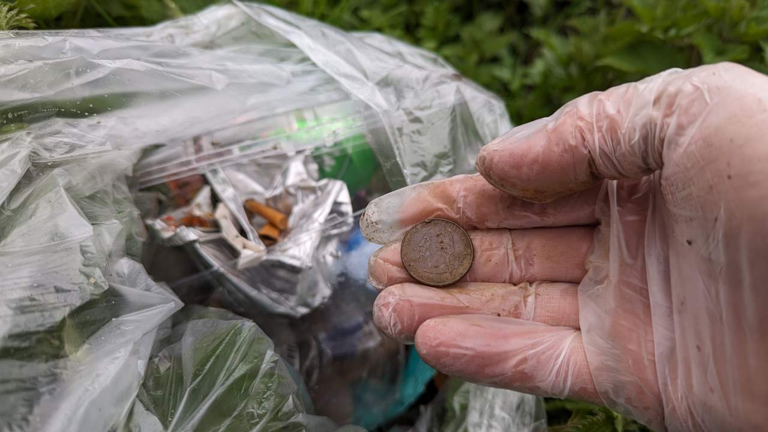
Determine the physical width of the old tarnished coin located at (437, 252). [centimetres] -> 2.4 centimetres
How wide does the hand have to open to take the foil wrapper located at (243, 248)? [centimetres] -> 7.7 centimetres
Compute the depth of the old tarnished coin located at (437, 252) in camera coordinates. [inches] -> 7.9 inches
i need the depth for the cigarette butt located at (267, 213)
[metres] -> 0.237 metres
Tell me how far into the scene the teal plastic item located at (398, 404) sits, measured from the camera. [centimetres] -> 23.7 centimetres
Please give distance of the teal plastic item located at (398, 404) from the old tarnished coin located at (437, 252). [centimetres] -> 7.6 centimetres
